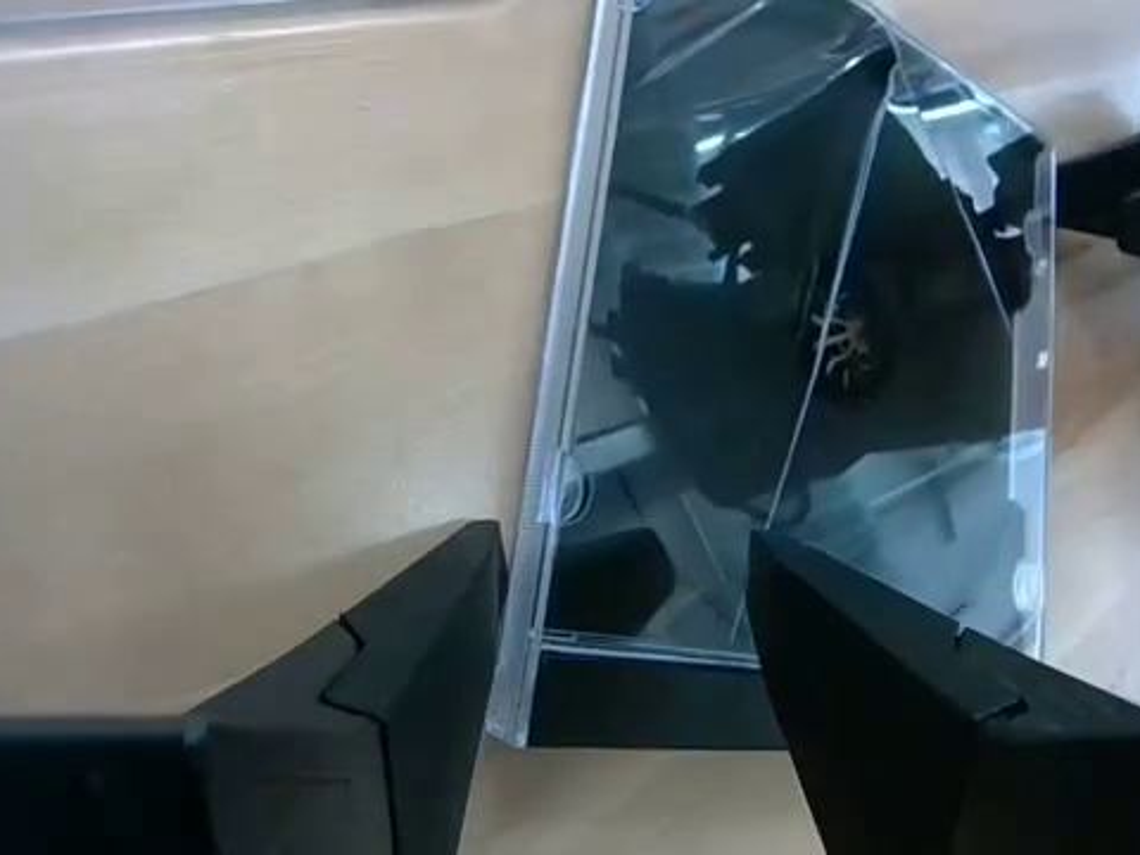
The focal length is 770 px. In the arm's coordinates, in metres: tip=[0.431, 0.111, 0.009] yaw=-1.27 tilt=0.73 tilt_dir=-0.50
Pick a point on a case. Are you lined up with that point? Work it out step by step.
Case: at (794, 381)
Spot straight below the gripper: (584, 565)
Offset right in the picture ≈ 0.046 m
Offset up in the picture ≈ 0.033 m
Picture right, in the arm's axes = (cos(yaw), sin(yaw)) = (cos(-1.27), sin(-1.27)) = (0.296, -0.955)
Picture up, in the arm's axes = (-sin(yaw), cos(yaw)) = (0.955, 0.296)
Move = offset right · picture right + offset up · picture up = 0.046 · (0.296, -0.955) + 0.033 · (0.955, 0.296) = (0.045, -0.034) m
New position = tip + move = (0.431, 0.111) + (0.045, -0.034) = (0.476, 0.077) m
Length of the move = √(0.045² + (-0.034)²) = 0.056 m
Lined up (within 0.02 m)? 0.056 ≥ 0.02, so no
